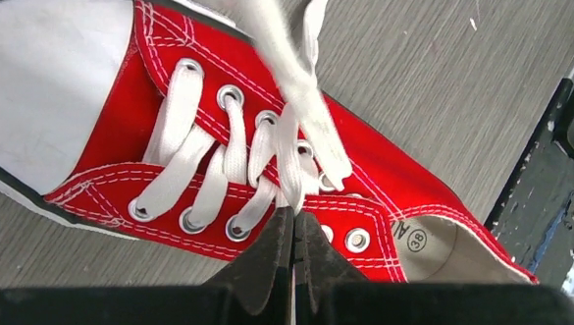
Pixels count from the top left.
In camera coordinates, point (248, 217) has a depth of 14.6 centimeters.
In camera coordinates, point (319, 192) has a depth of 15.5 centimeters.
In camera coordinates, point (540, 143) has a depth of 29.9 centimeters.
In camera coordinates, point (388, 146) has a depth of 18.3 centimeters.
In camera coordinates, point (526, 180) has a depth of 29.8 centimeters.
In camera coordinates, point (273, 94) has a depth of 15.4 centimeters.
